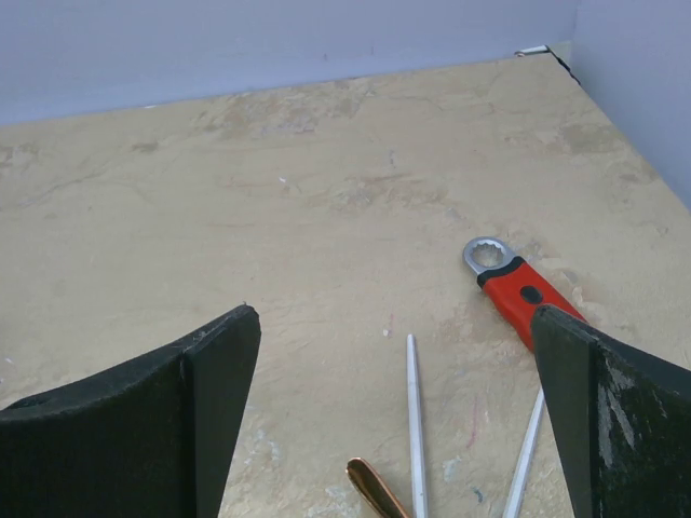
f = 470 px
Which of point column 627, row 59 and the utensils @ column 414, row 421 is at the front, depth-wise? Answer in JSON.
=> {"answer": "utensils @ column 414, row 421"}
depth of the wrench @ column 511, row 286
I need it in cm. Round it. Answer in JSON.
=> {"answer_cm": 27}
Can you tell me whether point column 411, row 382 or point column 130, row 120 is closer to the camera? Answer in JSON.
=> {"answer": "point column 411, row 382"}
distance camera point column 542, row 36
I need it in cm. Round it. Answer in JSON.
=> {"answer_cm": 49}
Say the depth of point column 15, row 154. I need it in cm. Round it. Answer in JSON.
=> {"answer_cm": 44}
